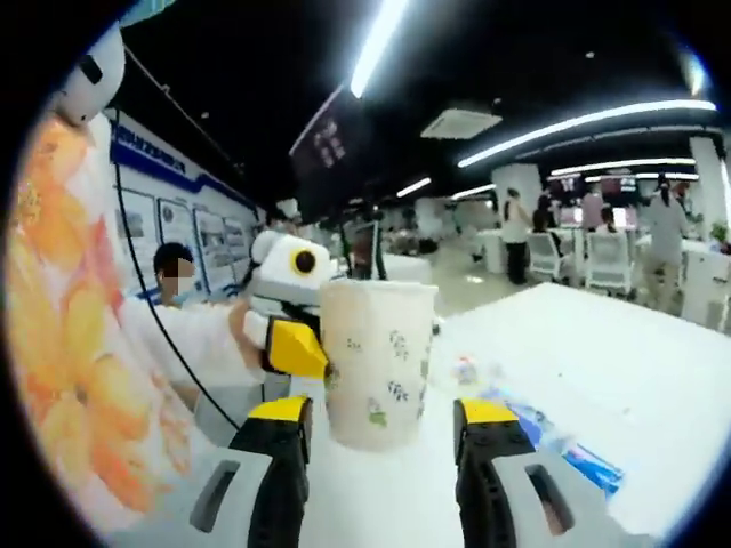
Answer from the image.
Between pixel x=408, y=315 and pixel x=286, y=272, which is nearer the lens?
Pixel x=408, y=315.

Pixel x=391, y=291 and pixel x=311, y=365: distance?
Approx. 5.5 cm.

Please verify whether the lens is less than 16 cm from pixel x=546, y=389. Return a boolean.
False

